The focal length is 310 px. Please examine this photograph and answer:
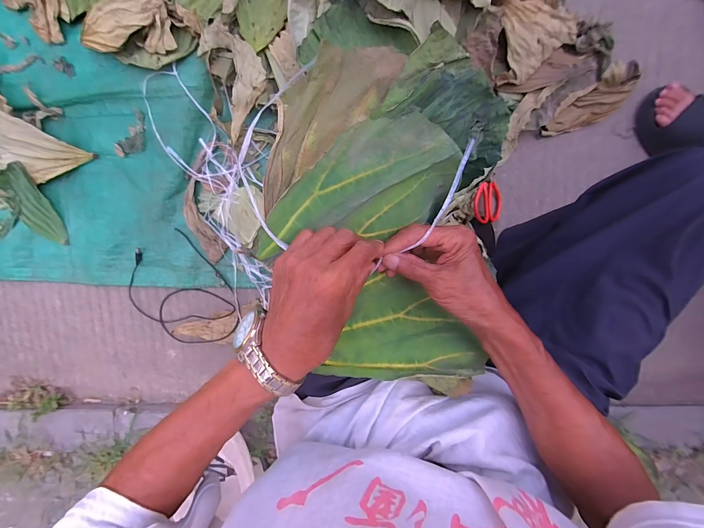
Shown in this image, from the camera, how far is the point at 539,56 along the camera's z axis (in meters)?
0.62

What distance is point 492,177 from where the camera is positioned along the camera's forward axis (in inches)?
26.69

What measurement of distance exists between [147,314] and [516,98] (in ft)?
3.20

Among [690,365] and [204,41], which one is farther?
[690,365]

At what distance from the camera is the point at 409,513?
22.0cm

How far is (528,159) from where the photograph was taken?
0.69 metres

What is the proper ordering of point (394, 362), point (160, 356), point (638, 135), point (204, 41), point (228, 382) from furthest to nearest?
1. point (160, 356)
2. point (638, 135)
3. point (204, 41)
4. point (394, 362)
5. point (228, 382)

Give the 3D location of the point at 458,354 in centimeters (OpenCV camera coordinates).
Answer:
(10.8, 9.1, 31.3)

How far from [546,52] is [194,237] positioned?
0.85 m

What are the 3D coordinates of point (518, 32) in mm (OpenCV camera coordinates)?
(316, -438, 587)

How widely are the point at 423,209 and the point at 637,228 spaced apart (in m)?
0.23

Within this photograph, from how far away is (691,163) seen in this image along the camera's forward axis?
0.31 m

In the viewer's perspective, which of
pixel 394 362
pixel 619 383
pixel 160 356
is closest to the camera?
pixel 394 362

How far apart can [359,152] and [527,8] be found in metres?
0.60

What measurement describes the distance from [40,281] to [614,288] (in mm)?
1122

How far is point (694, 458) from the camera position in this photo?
0.67m

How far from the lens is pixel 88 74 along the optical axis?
686 millimetres

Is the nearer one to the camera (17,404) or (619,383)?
(619,383)

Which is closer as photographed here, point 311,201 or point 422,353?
point 311,201

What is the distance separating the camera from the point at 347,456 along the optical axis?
26.5 centimetres

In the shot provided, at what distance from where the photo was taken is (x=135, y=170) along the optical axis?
0.69 metres

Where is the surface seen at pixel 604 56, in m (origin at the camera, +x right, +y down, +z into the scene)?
(0.517, -0.425, 0.634)

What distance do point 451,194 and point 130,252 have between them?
0.78 meters
